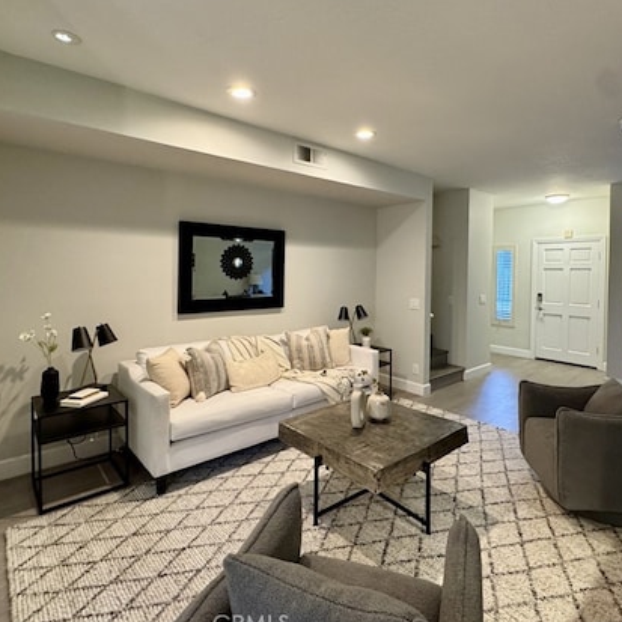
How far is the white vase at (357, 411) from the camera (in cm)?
255.7
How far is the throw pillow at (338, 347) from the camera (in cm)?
439.5
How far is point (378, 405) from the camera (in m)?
2.686
